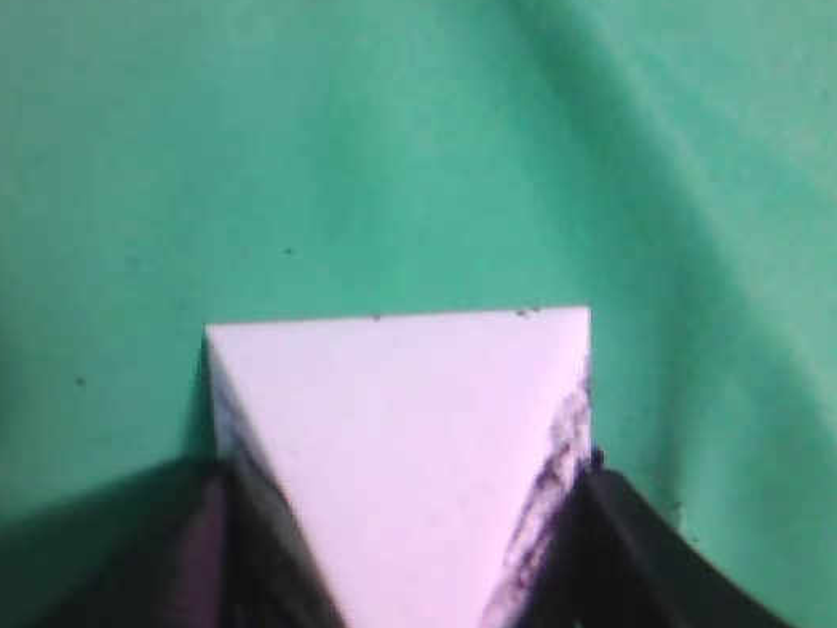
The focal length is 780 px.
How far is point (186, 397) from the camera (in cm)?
12.9
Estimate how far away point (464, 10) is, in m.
0.122
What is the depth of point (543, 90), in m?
0.124
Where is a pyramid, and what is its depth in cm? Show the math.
Location: (408, 449)
Endpoints: (245, 519), (560, 504)
Apparent size = √((560 - 245)² + (519 - 504)²) = 315 px
True size ≈ 4.3 cm
Distance = focal length · true size / apparent size = 780 · 4.3 / 315 = 10.6 cm
